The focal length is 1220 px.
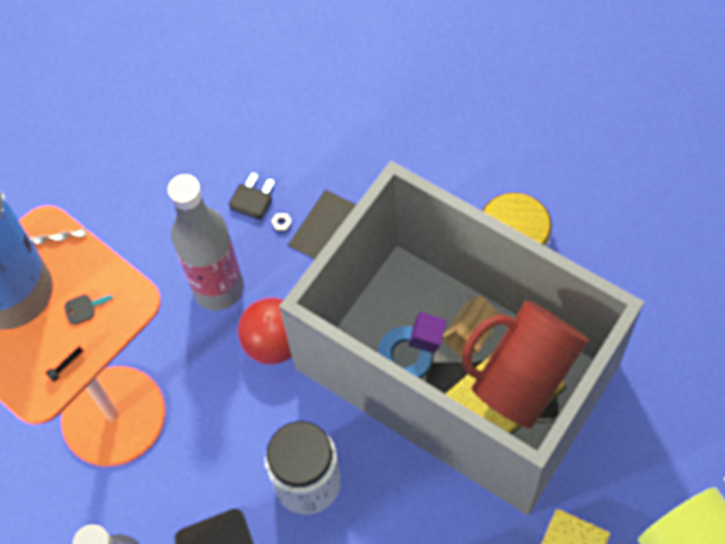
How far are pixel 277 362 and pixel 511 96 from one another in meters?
0.457

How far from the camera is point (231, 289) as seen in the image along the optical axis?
4.505 feet

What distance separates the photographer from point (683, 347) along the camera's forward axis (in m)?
1.357

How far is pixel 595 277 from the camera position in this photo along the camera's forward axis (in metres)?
1.212

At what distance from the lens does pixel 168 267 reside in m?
1.429

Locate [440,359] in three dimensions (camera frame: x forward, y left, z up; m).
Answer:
(1.361, -0.087, -0.097)

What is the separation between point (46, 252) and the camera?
1.115 meters

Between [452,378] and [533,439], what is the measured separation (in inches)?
4.31

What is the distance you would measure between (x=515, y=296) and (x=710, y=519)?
0.580m

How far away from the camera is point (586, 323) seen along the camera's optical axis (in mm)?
1289

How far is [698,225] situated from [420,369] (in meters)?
0.380

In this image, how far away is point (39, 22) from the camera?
1593 mm

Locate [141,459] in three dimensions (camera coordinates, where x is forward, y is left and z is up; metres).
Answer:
(1.330, 0.237, -0.201)

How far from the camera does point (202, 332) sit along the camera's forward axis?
139.1cm

